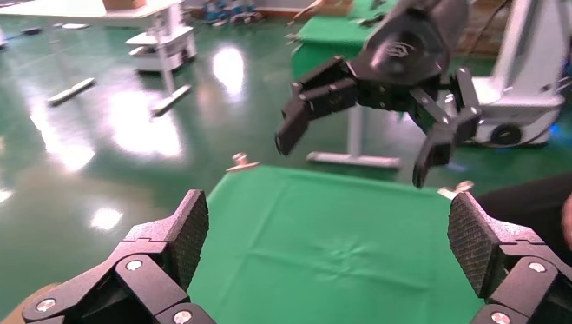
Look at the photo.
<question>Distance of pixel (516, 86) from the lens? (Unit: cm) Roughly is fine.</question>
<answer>208</answer>
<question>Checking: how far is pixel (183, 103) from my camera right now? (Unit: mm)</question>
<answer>2971</answer>
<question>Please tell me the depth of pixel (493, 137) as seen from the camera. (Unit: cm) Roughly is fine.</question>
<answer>223</answer>
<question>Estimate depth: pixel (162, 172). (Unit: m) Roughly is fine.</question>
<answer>2.21</answer>
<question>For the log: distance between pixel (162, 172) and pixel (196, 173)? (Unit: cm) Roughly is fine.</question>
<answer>20</answer>
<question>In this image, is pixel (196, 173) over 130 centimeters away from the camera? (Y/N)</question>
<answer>Y</answer>
